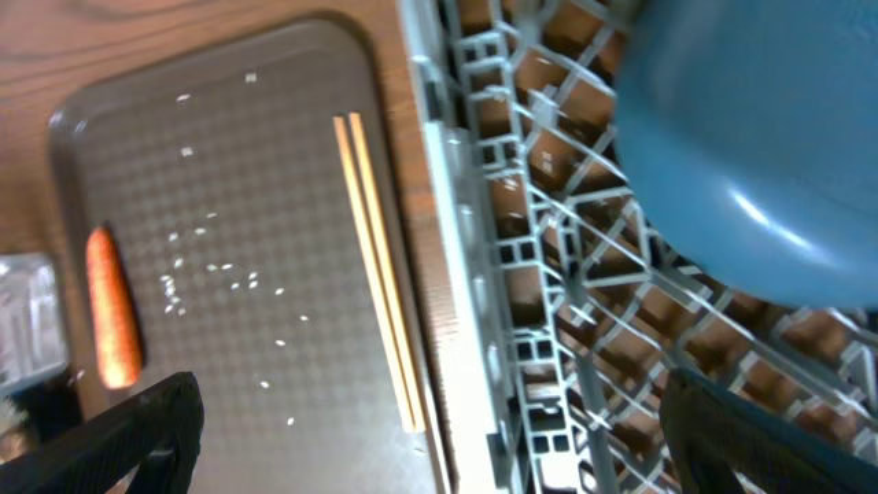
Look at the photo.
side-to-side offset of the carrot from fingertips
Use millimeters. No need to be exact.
left by 267mm
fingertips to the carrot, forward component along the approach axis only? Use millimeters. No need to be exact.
approximately 228mm
